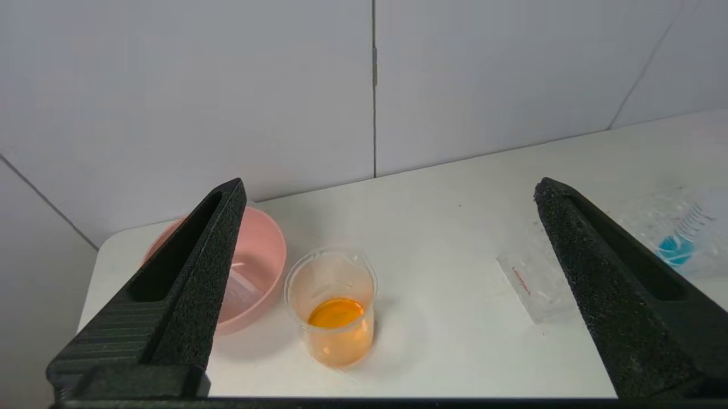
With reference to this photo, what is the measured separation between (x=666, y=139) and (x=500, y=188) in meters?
0.302

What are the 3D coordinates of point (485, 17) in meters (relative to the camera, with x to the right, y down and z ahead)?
(0.142, -0.208, 0.411)

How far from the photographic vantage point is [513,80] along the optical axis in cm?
48.7

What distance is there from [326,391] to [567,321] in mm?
270

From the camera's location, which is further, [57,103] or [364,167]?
[364,167]

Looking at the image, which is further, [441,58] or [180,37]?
[441,58]

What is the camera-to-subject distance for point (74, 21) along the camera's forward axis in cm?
31.2

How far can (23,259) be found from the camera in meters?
0.483

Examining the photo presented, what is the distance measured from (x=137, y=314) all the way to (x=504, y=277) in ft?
1.415

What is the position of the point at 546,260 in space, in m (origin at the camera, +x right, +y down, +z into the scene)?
(0.228, 0.072, 0.447)

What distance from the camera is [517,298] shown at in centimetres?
41.9

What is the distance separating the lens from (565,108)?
1.797 feet

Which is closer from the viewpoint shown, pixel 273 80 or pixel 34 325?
pixel 273 80

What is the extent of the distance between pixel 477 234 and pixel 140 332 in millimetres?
455

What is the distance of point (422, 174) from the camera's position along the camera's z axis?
0.553 m

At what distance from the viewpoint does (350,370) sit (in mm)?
378

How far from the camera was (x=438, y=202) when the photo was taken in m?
0.517

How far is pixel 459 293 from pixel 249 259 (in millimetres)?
256

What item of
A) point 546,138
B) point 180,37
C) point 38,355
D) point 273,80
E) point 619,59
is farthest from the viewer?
point 38,355

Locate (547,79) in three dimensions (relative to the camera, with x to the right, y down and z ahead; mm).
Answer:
(257, -168, 500)

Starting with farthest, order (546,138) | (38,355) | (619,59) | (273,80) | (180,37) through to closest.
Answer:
(38,355)
(546,138)
(619,59)
(273,80)
(180,37)

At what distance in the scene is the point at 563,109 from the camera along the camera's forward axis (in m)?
0.548

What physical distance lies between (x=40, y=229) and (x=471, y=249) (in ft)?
1.786
